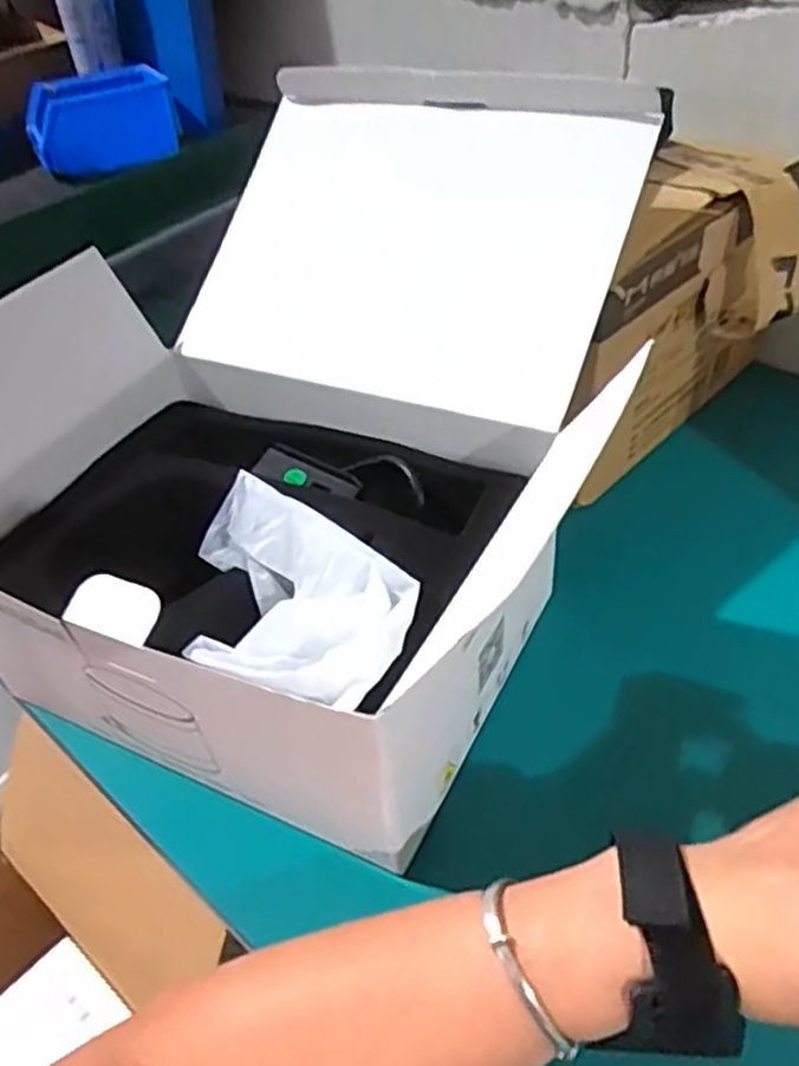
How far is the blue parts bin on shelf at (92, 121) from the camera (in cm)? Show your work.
Edge pixels: (27, 137), (176, 110)
Actual size ≈ 15.0 cm
Size in the image = √((176 − 27)² + (137 − 110)²) = 151 px
Focal length ≈ 820 px
Distance = focal length × actual size ÷ size in the image = 820 × 15.0 ÷ 151 = 81.5 cm
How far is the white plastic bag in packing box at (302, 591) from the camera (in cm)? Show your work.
Edge pixels: (198, 550), (396, 660)
Actual size ≈ 10.8 cm
Size in the image = √((396 − 198)² + (660 − 550)²) = 227 px
Distance = focal length × actual size ÷ size in the image = 820 × 10.8 ÷ 227 = 39.0 cm
